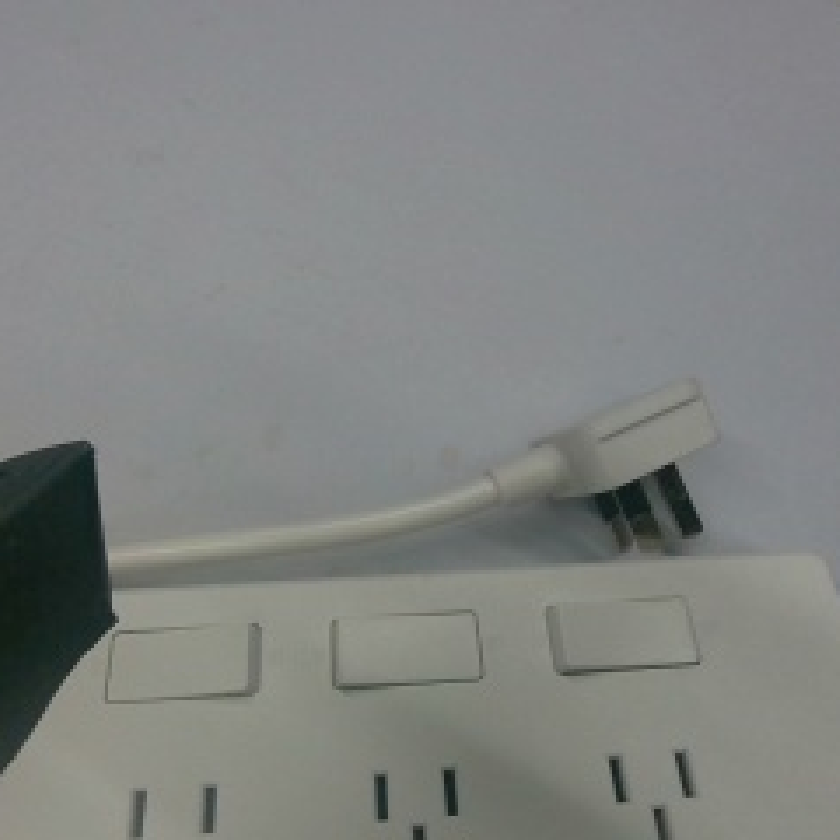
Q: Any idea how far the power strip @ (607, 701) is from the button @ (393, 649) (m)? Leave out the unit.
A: 0.042
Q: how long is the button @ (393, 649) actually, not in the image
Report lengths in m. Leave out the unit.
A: 0.028
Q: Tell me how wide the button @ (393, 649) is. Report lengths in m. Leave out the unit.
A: 0.013
